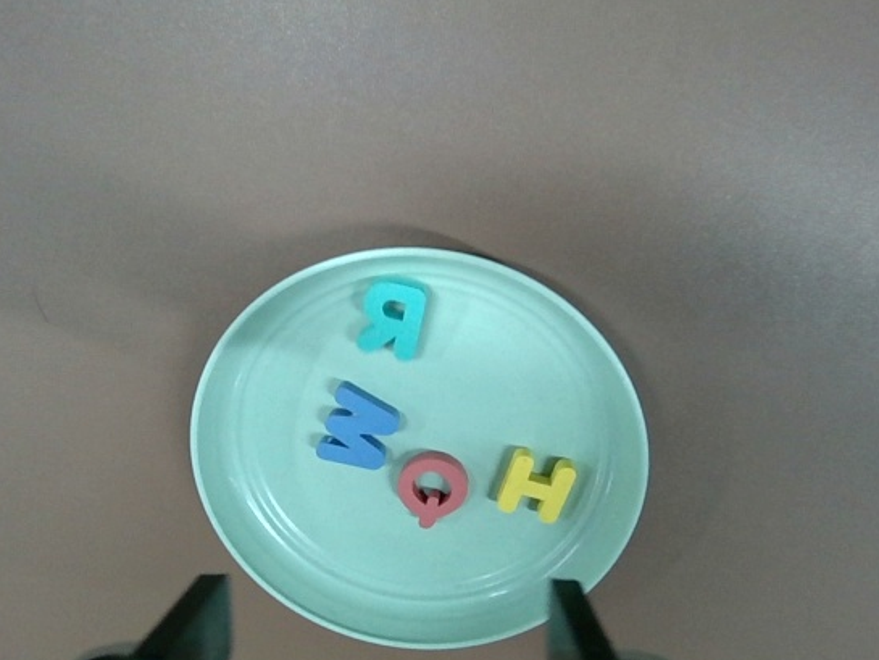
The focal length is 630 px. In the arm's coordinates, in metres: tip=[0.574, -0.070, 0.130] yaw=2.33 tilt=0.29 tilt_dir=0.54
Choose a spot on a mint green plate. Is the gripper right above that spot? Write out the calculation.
Mint green plate: pixel (512, 370)
Going straight down, the gripper lands at: (424, 411)
Error right in the picture ≈ 0.039 m
Error up in the picture ≈ 0.021 m
Picture right, in the arm's axes = (cos(yaw), sin(yaw)) = (cos(2.33), sin(2.33)) = (-0.688, 0.725)
Picture up, in the arm's axes = (-sin(yaw), cos(yaw)) = (-0.725, -0.688)
Move = error right × picture right + error up × picture up = 0.039 × (-0.688, 0.725) + 0.021 × (-0.725, -0.688) = (-0.042, 0.014) m
Goal = tip + move = (0.574, -0.070) + (-0.042, 0.014) = (0.532, -0.056) m
Length of the move = √((-0.042)² + 0.014²) = 0.044 m
Lined up (within 0.02 m)? 0.044 ≥ 0.02, so no
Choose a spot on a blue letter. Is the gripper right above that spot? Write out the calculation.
Blue letter: pixel (368, 418)
Going straight down, the gripper lands at: (424, 411)
Error right in the picture ≈ -0.025 m
Error up in the picture ≈ 0.000 m
Picture right, in the arm's axes = (cos(yaw), sin(yaw)) = (cos(2.33), sin(2.33)) = (-0.688, 0.725)
Picture up, in the arm's axes = (-sin(yaw), cos(yaw)) = (-0.725, -0.688)
Move = error right × picture right + error up × picture up = -0.025 × (-0.688, 0.725) + 0.000 × (-0.725, -0.688) = (0.017, -0.018) m
Goal = tip + move = (0.574, -0.070) + (0.017, -0.018) = (0.591, -0.088) m
Length of the move = √(0.017² + (-0.018)²) = 0.025 m
Lined up (within 0.02 m)? 0.025 ≥ 0.02, so no
